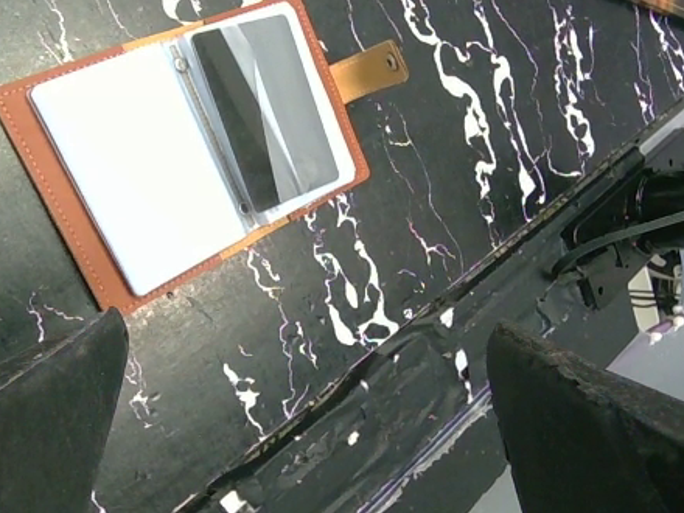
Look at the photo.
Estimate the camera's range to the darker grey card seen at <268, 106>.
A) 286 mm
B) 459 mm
A)
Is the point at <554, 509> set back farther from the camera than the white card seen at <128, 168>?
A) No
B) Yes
A)
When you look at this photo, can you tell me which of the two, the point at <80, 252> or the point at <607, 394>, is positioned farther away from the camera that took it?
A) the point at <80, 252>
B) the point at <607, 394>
A)
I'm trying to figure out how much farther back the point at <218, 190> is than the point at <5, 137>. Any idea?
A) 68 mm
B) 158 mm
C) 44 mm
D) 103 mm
C)
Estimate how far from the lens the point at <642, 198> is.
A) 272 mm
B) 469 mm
B)
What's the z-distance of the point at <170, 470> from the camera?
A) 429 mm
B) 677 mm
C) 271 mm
C)
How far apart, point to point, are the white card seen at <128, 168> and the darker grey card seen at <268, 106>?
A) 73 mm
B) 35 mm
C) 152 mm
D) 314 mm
A)
